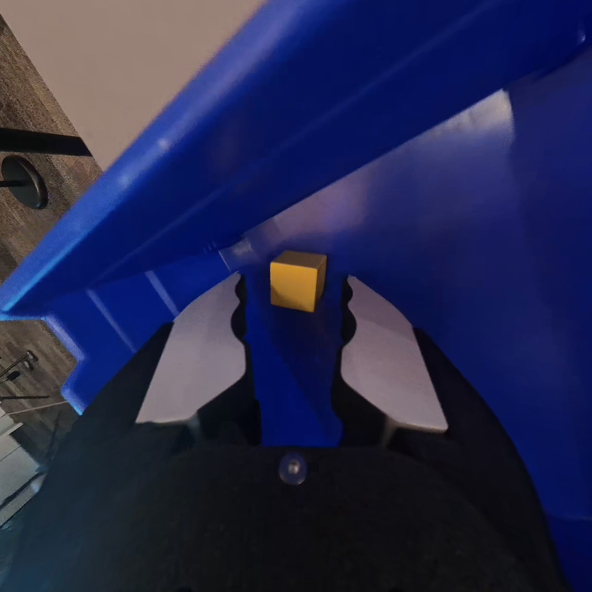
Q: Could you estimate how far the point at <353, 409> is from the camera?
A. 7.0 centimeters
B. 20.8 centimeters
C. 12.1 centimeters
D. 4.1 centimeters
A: A. 7.0 centimeters
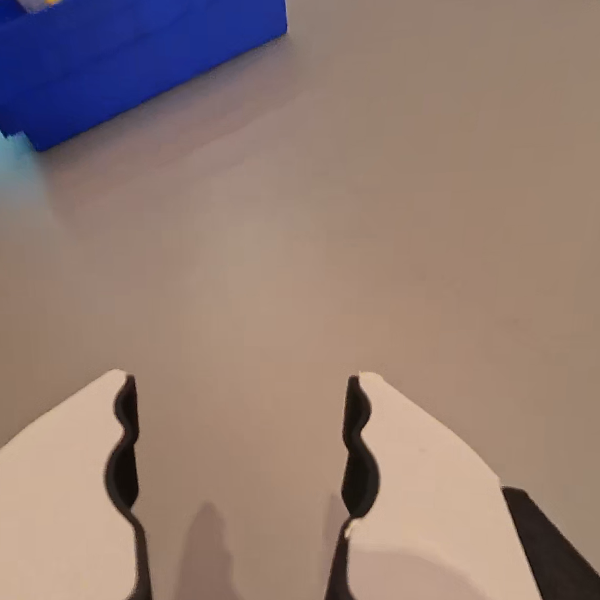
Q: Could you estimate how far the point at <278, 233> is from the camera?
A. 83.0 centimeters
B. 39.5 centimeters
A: B. 39.5 centimeters
